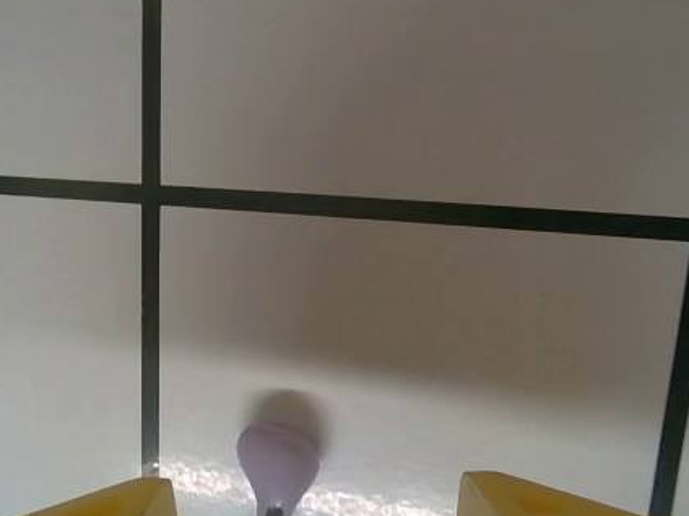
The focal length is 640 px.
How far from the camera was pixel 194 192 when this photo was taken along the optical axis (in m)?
0.12

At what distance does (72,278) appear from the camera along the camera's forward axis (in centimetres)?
13.0

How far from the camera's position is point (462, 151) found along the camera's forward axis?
115 millimetres

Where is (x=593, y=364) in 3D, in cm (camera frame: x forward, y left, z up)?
(11.7, -4.4, -1.9)

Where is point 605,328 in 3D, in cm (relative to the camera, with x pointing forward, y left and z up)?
(11.6, -4.6, -1.2)

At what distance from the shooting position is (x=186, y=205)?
12.4 centimetres

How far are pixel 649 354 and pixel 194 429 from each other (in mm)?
88

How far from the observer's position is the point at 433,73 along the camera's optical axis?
113 mm

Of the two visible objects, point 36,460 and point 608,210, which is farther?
point 36,460

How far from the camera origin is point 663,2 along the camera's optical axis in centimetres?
10.6

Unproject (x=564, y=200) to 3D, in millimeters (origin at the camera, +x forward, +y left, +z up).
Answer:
(113, -38, 10)

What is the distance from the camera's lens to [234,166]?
0.12 m

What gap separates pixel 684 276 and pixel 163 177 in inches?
3.77

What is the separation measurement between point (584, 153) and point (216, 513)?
0.10 metres

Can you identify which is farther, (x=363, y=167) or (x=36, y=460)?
(x=36, y=460)

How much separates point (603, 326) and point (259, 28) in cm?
8.1

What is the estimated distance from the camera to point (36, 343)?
13.3cm

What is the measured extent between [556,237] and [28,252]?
10.5 centimetres

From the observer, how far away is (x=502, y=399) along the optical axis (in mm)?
120

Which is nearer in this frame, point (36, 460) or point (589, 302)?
point (589, 302)

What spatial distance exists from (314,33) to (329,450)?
7.9 centimetres
